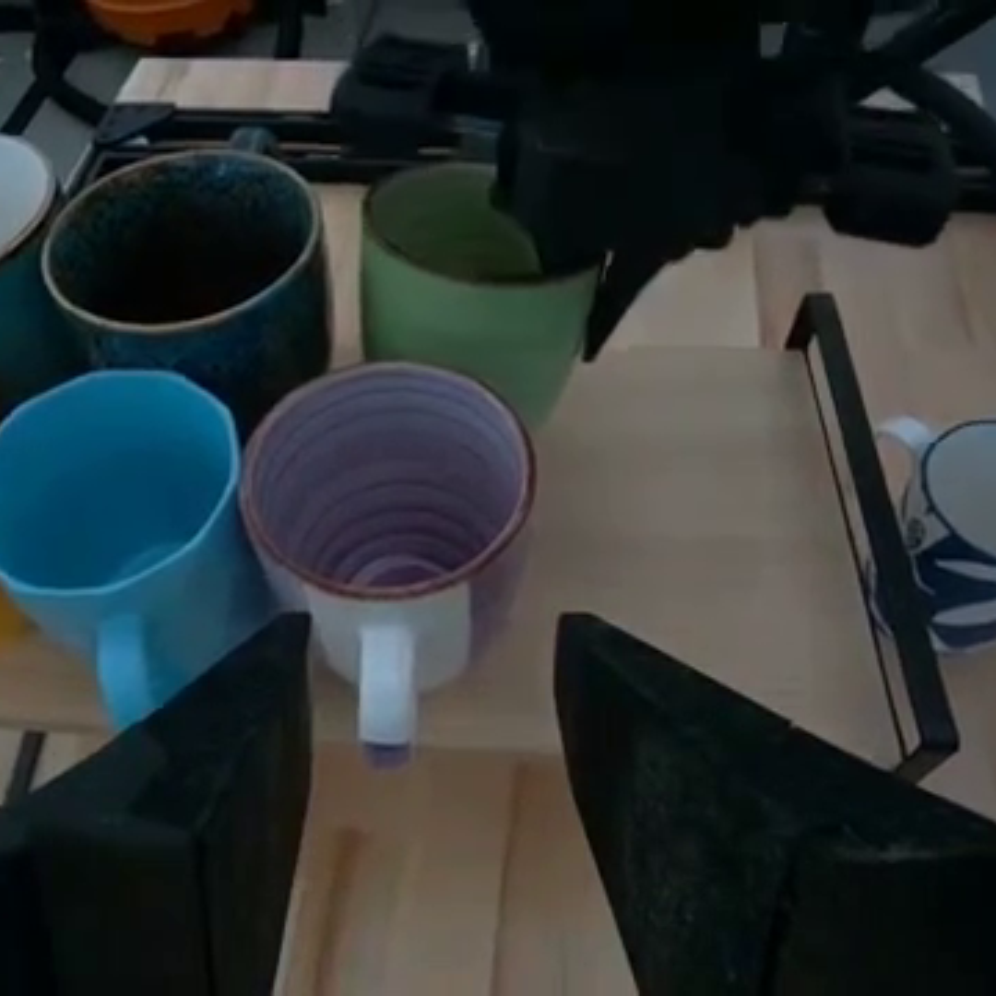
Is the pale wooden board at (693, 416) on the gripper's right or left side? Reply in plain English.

Right, judging by the image.

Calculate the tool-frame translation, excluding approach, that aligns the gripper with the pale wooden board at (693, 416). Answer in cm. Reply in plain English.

Move 13 cm right and 4 cm down.

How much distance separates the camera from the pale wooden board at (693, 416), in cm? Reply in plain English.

Roughly 39 cm.

